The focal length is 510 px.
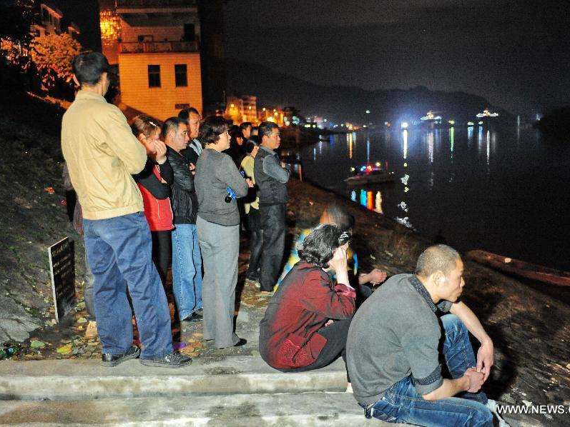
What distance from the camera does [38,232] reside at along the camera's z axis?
8.46 meters

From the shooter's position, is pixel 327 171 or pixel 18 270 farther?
pixel 327 171

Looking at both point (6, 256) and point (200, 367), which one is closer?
point (200, 367)

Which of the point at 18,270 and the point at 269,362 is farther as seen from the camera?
the point at 18,270

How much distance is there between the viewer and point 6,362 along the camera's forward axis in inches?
181

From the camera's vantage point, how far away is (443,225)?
113ft

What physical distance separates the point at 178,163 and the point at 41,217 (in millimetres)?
4639

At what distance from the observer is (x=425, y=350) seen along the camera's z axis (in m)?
3.22

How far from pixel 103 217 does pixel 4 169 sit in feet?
26.6

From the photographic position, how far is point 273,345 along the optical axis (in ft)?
13.5

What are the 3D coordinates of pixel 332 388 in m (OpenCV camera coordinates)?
(0.42, 1.54, 4.49)

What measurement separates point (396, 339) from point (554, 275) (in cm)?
1766

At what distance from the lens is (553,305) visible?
37.2ft

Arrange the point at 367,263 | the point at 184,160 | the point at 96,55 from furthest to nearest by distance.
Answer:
the point at 367,263 > the point at 184,160 > the point at 96,55

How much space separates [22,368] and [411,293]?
3.42 m

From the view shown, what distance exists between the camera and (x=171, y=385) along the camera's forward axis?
4348 mm

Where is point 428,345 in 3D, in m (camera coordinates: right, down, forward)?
(0.91, 0.84, 3.22)

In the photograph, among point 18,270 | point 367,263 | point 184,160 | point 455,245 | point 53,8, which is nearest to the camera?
point 184,160

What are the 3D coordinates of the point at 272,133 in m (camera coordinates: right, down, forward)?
(-0.16, -1.02, 6.43)

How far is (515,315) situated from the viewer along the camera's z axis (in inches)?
405

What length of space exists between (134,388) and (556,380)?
5961mm

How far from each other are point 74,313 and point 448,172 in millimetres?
66550

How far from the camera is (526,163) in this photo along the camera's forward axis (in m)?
78.5
